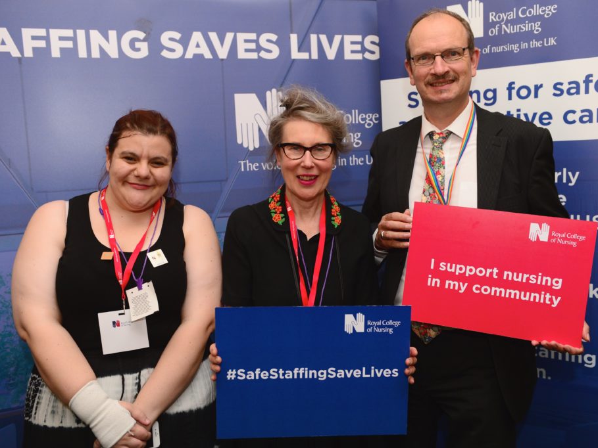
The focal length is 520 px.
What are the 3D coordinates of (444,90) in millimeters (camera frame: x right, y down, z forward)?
(588, -538, 2084)

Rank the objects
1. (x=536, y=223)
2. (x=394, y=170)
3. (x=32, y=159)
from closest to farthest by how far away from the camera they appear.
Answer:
1. (x=536, y=223)
2. (x=394, y=170)
3. (x=32, y=159)

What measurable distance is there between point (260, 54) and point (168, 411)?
205 centimetres

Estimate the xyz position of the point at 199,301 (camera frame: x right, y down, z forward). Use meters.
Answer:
(-0.40, 0.31, 2.08)

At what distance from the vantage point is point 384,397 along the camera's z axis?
1.91 m

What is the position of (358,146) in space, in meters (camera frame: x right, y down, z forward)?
(0.38, -0.50, 3.32)

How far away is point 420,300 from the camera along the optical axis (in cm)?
198

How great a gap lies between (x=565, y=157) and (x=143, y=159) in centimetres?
206

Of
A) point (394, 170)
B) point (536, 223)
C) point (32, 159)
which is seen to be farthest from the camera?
point (32, 159)

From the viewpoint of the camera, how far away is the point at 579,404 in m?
2.73

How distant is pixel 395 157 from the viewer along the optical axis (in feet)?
7.50

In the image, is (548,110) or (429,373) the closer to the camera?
(429,373)

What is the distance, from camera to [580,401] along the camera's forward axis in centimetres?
272

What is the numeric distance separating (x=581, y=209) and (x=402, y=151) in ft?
3.55

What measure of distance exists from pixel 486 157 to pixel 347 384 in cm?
104

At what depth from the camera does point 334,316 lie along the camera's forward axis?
1832 mm

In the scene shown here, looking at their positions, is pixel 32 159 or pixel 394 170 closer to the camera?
pixel 394 170

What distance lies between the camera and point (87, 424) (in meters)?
1.90

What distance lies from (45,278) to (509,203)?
1.80 m

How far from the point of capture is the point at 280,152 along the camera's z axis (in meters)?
2.14

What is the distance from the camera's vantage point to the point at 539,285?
1.89 meters

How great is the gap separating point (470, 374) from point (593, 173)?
1.24 metres

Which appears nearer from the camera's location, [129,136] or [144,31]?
[129,136]
